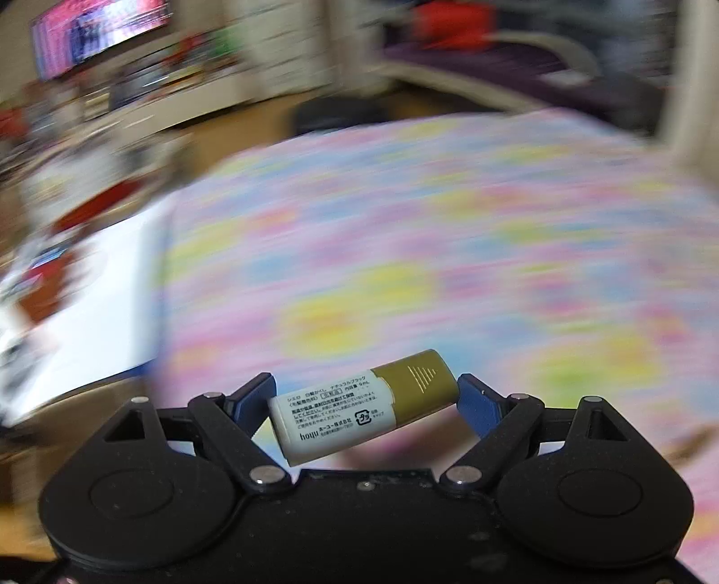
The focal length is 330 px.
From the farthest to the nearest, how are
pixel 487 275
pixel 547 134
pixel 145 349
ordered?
pixel 547 134 > pixel 145 349 > pixel 487 275

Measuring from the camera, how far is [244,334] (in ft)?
0.829

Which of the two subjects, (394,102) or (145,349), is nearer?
(145,349)

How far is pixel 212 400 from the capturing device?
0.306ft

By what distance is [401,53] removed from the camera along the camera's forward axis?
1545 mm

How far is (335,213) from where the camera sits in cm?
35.1

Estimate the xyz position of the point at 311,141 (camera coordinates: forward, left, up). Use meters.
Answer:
(0.514, 0.094, 0.261)

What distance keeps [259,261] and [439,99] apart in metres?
2.027

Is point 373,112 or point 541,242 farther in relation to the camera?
point 373,112

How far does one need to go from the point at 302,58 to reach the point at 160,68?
3.676 ft

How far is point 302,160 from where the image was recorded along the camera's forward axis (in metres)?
0.461

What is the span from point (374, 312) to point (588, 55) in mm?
1915

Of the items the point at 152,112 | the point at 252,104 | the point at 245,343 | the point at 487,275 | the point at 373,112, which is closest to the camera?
the point at 245,343

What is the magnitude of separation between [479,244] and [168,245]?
39.8cm

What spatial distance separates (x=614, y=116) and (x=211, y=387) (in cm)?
132.2

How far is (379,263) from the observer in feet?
0.960

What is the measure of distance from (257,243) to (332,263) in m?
0.093

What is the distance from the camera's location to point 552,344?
0.739 feet

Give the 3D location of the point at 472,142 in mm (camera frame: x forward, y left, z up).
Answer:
(518, -180, 267)

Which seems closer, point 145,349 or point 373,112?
point 145,349

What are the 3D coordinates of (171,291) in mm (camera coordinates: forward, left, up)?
(333, 222, 6)

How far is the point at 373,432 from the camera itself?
0.116m

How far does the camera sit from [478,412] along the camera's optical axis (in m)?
0.111
